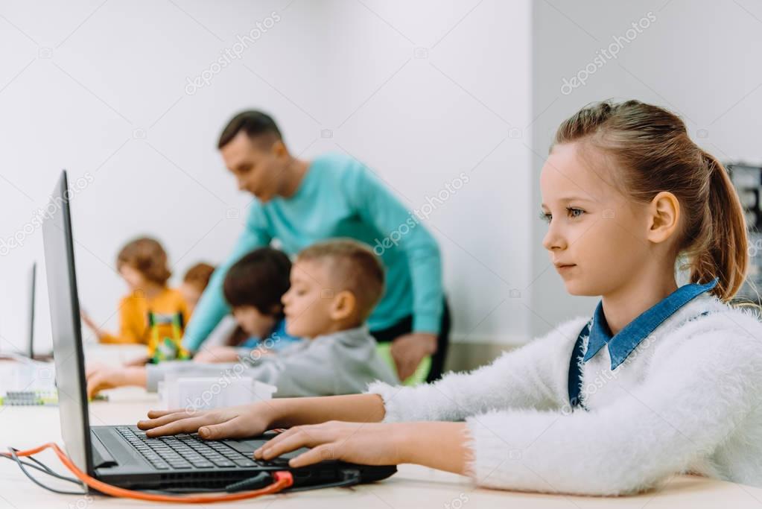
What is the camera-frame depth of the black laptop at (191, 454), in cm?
69.4
